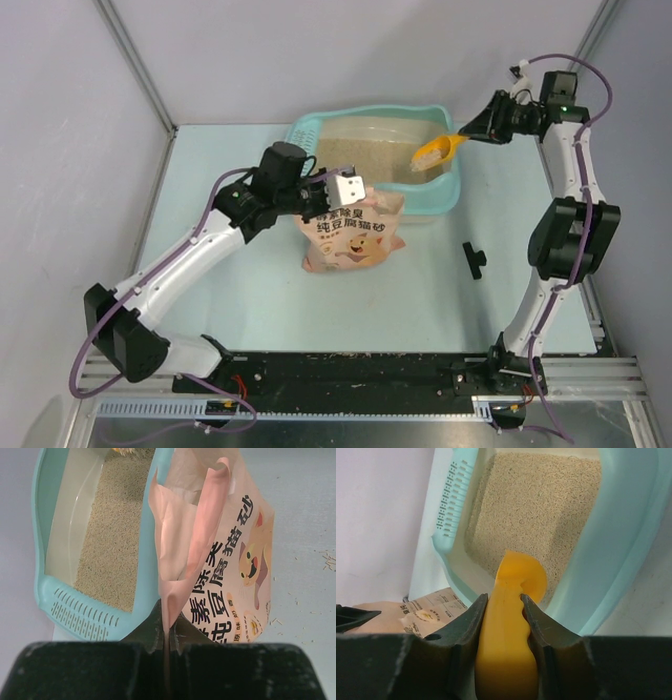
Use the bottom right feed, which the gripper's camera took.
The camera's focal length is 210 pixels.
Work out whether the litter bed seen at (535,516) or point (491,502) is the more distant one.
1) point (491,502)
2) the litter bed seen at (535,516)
1
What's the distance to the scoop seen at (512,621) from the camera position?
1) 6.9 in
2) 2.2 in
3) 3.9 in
3
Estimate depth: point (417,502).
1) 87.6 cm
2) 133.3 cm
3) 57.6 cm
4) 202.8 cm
1
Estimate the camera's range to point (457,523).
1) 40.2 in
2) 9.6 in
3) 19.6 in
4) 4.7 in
3
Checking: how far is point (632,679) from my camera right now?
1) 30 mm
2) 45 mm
1
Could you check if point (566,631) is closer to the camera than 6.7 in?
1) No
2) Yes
2
